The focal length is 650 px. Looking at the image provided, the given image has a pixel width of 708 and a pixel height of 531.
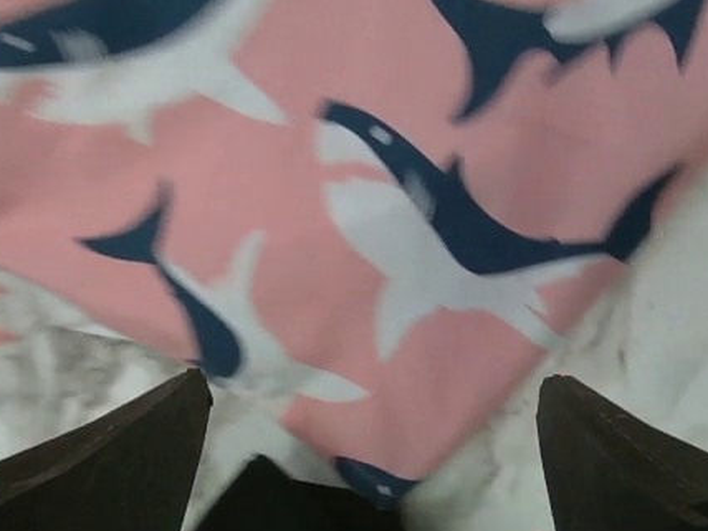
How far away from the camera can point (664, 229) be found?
21.8cm

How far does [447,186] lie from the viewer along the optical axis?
8.81 inches

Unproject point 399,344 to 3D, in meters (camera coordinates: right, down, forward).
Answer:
(0.019, 0.032, 0.261)

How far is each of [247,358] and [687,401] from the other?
17.7 centimetres

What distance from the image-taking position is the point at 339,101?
0.752 feet

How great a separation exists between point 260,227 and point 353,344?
60 mm

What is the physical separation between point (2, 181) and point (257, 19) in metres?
0.128

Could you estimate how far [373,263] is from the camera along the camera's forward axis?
0.246 metres

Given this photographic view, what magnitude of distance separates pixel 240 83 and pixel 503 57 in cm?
9.3

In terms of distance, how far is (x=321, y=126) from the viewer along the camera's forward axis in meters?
0.234

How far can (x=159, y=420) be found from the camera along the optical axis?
12.1 centimetres

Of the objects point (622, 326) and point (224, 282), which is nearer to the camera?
point (622, 326)

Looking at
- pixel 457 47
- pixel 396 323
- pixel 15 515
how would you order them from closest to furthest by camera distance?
pixel 15 515, pixel 457 47, pixel 396 323

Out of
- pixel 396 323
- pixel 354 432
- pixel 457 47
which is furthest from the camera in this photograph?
pixel 354 432

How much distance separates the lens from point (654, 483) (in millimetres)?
81

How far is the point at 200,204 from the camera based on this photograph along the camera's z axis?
258 millimetres

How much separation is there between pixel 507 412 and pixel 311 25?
160 mm

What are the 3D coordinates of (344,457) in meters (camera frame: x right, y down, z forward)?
(-0.004, 0.084, 0.281)

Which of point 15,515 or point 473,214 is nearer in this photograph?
point 15,515

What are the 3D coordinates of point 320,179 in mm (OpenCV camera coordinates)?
(-12, -31, 240)

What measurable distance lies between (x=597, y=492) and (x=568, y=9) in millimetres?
148

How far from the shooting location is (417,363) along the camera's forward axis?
0.860ft
